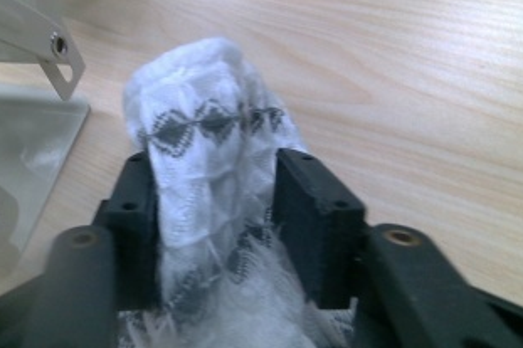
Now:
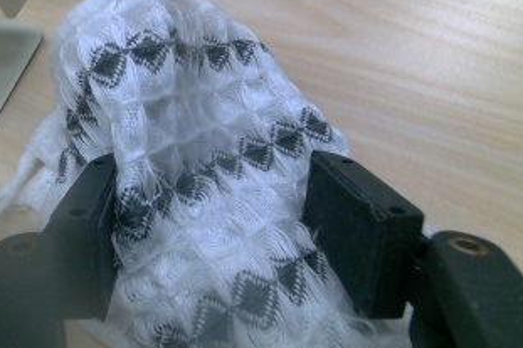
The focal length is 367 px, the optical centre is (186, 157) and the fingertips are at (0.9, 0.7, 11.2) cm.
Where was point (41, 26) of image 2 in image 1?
[87, 96]
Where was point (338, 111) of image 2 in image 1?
[366, 180]
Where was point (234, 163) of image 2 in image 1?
[262, 233]
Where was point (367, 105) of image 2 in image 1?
[392, 172]
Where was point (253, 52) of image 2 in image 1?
[281, 121]
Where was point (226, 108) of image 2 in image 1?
[257, 175]
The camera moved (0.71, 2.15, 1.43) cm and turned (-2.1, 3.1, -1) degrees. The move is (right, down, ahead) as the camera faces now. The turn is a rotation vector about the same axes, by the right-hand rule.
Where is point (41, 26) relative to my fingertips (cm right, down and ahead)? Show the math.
Match in image 1: (87, 96)
Lens distortion: small
With the camera's turn undone = (87, 96) rotated by (2.1, -3.1, 1) degrees = (66, 79)
Shift in y = 79 - 26 = 53 px
Pixels from centre = 79 - 157 = -78 px
Depth = (focal length * move down - pixels from centre * move ahead) / shift = (367 * 2.15 - (-78) * 1.43) / 53 = (789.05 - (-111.54)) / 53 = 900.59 / 53 = 17.0 cm
Right of the camera = (x - centre x) * depth / focal length = (41 - 186) * 17.0 / 367 = -6.7 cm
Down from the camera = (y - centre y) * depth / focal length = (26 - 157) * 17.0 / 367 = -6.1 cm
Offset = (right, down, depth) - fingertips = (-6.7, -6.1, 17.0) - (0.9, 0.7, 11.2) = (-7.6, -6.8, 5.8) cm
Between the fingers? no
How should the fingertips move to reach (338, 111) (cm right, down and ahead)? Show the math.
Match in image 1: (366, 180)
Lens distortion: small
With the camera's turn undone = (366, 180) rotated by (2.1, -3.1, 1) degrees = (341, 169)
Shift in y = 169 - 111 = 58 px
Pixels from centre = 169 - 157 = 12 px
Depth = (focal length * move down - pixels from centre * move ahead) / shift = (367 * 2.15 - 12 * 1.43) / 58 = (789.05 - 17.16) / 58 = 771.89 / 58 = 13.3 cm
Right of the camera = (x - centre x) * depth / focal length = (338 - 186) * 13.3 / 367 = 5.5 cm
Down from the camera = (y - centre y) * depth / focal length = (111 - 157) * 13.3 / 367 = -1.7 cm
Offset = (right, down, depth) - fingertips = (5.5, -1.7, 13.3) - (0.9, 0.7, 11.2) = (4.6, -2.4, 2.1) cm
Between the fingers? no
